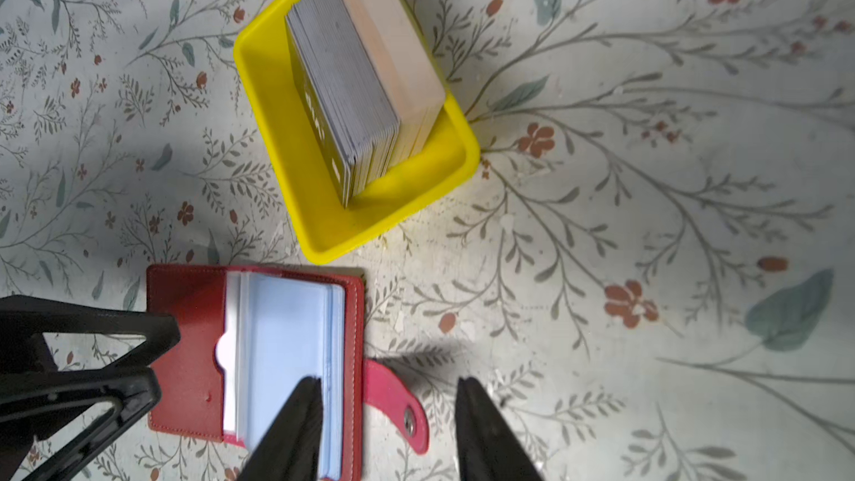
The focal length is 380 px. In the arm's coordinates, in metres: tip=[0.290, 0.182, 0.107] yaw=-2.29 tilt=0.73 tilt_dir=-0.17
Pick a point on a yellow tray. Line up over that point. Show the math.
Yellow tray: pixel (332, 229)
Going straight down, the gripper lands at: (478, 326)
Error right in the picture ≈ -0.071 m
Error up in the picture ≈ 0.043 m
Picture right, in the arm's axes = (cos(yaw), sin(yaw)) = (cos(-2.29), sin(-2.29)) = (-0.659, -0.752)
Picture up, in the arm's axes = (-sin(yaw), cos(yaw)) = (0.752, -0.659)
Move = error right * picture right + error up * picture up = -0.071 * (-0.659, -0.752) + 0.043 * (0.752, -0.659) = (0.079, 0.025) m
Target = tip + move = (0.290, 0.182) + (0.079, 0.025) = (0.369, 0.207) m
Distance to move = sqrt(0.079^2 + 0.025^2) = 0.083 m
Lined up before moving (within 0.02 m)? 0.083 >= 0.02, so no
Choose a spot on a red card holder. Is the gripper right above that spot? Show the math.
Red card holder: pixel (187, 290)
Going straight down, the gripper lands at: (478, 326)
Error right in the picture ≈ -0.190 m
Error up in the picture ≈ 0.006 m
Picture right, in the arm's axes = (cos(yaw), sin(yaw)) = (cos(-2.29), sin(-2.29)) = (-0.659, -0.752)
Picture up, in the arm's axes = (-sin(yaw), cos(yaw)) = (0.752, -0.659)
Move = error right * picture right + error up * picture up = -0.190 * (-0.659, -0.752) + 0.006 * (0.752, -0.659) = (0.130, 0.139) m
Target = tip + move = (0.290, 0.182) + (0.130, 0.139) = (0.420, 0.321) m
Distance to move = sqrt(0.130^2 + 0.139^2) = 0.190 m
Lined up (within 0.02 m)? 0.190 >= 0.02, so no
